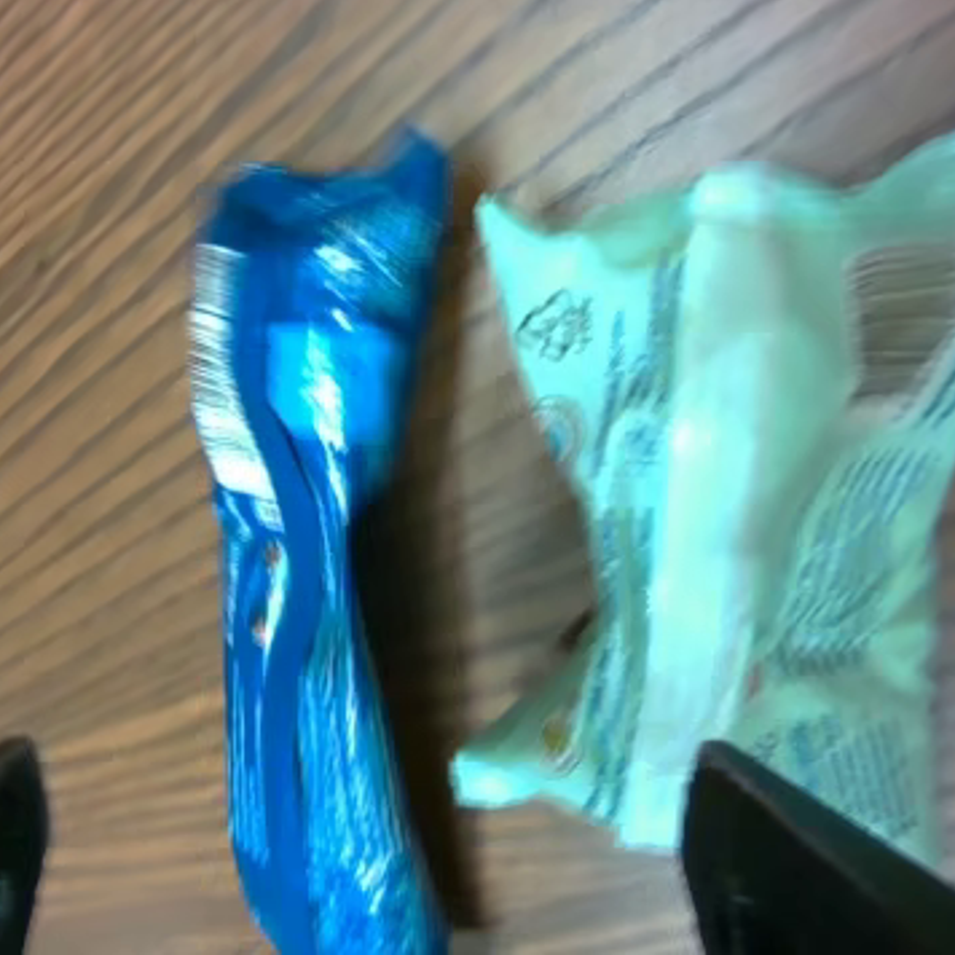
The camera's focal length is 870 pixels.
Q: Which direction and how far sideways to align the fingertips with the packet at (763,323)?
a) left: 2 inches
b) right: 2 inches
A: b) right: 2 inches
